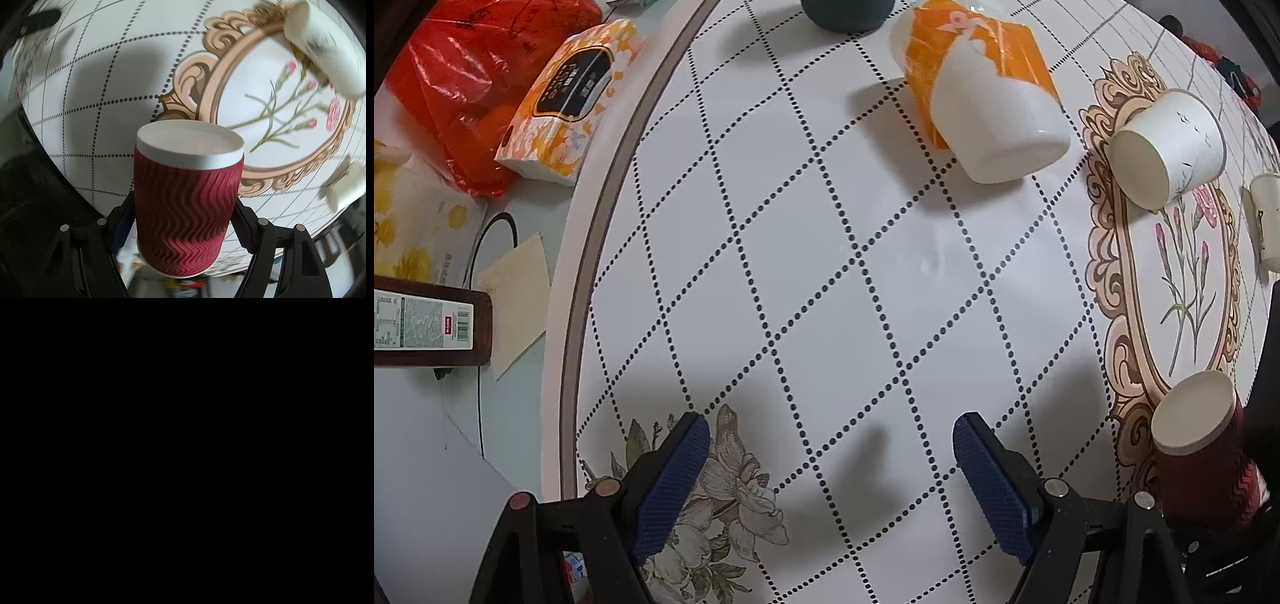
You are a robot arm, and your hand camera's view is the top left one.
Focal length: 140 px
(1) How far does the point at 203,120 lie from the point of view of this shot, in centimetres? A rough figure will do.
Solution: 12 centimetres
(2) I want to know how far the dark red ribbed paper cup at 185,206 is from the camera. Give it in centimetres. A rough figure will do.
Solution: 7 centimetres
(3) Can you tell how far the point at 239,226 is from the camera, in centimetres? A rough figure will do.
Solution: 8 centimetres
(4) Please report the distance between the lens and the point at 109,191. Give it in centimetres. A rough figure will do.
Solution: 17 centimetres
